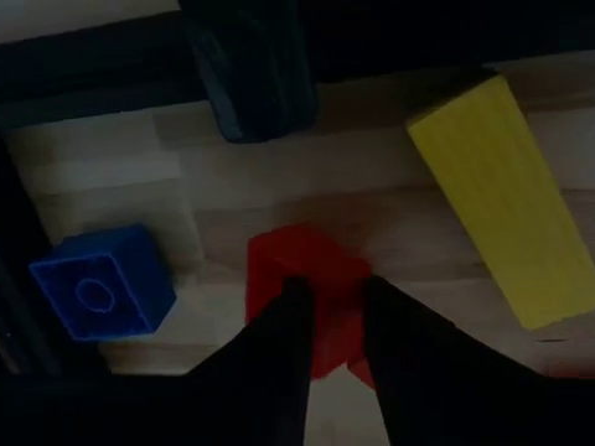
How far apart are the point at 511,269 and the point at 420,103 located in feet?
0.167

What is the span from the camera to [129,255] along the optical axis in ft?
0.408

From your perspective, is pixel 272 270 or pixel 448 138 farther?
pixel 272 270

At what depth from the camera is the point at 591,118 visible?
0.101 metres

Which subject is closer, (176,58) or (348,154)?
(176,58)

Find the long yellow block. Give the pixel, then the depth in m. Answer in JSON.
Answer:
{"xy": [507, 197], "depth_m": 0.099}

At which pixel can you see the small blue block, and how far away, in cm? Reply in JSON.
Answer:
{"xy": [101, 295], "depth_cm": 13.0}

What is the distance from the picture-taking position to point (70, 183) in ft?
0.447

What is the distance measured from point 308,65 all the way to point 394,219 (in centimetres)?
5.7

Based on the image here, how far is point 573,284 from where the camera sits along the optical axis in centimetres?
10.5

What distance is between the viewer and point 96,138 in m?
0.127

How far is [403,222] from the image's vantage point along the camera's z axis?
0.122 metres

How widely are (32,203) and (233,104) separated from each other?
9.9cm

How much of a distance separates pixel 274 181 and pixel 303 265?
1.09 inches

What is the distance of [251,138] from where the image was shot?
0.298ft

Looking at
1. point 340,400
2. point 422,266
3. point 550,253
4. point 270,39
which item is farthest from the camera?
point 340,400

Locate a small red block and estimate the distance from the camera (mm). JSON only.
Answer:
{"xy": [332, 263], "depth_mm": 119}

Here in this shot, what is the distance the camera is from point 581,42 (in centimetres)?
8.0

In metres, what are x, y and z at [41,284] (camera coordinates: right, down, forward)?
(-0.081, 0.019, 0.127)

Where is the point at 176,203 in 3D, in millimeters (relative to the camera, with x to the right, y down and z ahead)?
(-40, -6, 133)
